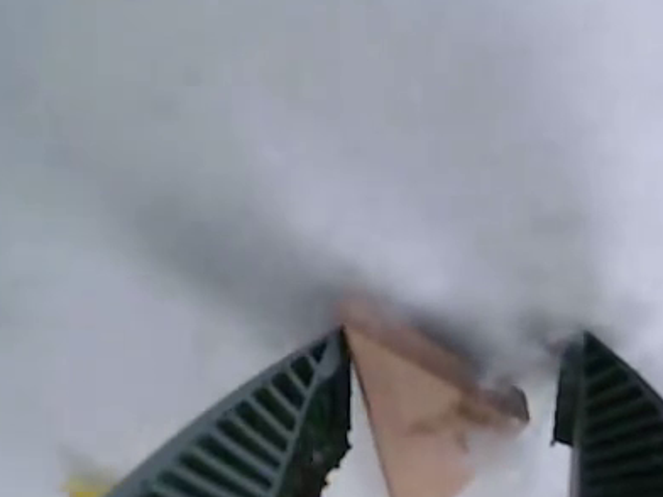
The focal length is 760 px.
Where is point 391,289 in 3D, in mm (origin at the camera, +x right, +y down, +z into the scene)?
(8, 6, 105)

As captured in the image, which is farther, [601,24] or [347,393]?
[347,393]

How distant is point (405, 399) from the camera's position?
11.2 cm

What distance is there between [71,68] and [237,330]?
1.64 inches

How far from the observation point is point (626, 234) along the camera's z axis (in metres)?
0.097

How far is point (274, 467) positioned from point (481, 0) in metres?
0.062

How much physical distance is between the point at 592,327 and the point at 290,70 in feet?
0.178

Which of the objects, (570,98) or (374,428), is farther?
(374,428)

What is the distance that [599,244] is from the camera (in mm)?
98

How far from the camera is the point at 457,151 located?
0.308 ft

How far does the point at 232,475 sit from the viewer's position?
0.307 feet

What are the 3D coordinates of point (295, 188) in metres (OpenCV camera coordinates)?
(-0.005, -0.008, 0.099)

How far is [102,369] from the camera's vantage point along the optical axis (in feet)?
0.388

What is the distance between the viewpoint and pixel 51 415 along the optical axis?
124mm

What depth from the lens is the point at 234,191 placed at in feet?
0.329

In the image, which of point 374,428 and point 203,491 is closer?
point 203,491

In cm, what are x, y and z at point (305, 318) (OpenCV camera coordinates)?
(-0.4, 1.0, 11.0)

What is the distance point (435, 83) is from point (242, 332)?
46 millimetres

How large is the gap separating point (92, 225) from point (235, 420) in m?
0.032

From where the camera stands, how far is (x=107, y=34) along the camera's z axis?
0.301 feet

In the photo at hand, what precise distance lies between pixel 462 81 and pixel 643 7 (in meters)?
0.022
